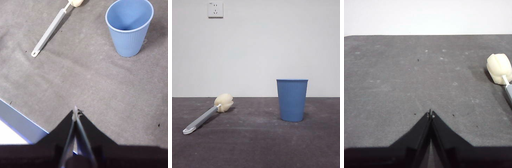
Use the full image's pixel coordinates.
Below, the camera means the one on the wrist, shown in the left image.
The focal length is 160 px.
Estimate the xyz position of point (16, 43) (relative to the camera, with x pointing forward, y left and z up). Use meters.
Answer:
(0.484, 0.212, 0.127)

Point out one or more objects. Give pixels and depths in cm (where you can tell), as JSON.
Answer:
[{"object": "brush", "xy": [50, 31], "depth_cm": 44.7}, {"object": "cup", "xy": [129, 28]}]

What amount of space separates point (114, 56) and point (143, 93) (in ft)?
0.374

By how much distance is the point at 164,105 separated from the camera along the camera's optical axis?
1.062 ft

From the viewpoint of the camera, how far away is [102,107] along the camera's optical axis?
0.350 metres

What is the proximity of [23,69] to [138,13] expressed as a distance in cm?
31.9

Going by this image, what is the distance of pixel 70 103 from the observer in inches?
14.56

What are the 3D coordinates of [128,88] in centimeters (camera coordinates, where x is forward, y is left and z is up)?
(35.3, -9.8, -1.0)

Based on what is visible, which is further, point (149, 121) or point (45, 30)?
point (45, 30)

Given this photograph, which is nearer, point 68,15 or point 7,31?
point 68,15

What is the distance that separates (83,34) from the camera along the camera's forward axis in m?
0.436

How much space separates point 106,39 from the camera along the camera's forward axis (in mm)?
413

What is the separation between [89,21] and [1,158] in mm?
449

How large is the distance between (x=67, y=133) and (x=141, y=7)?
30.5 cm

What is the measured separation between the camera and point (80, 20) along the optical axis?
1.505 ft

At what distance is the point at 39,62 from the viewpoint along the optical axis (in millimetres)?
436

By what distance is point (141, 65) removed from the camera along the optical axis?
366mm

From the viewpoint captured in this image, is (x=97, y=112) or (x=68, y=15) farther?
(x=68, y=15)
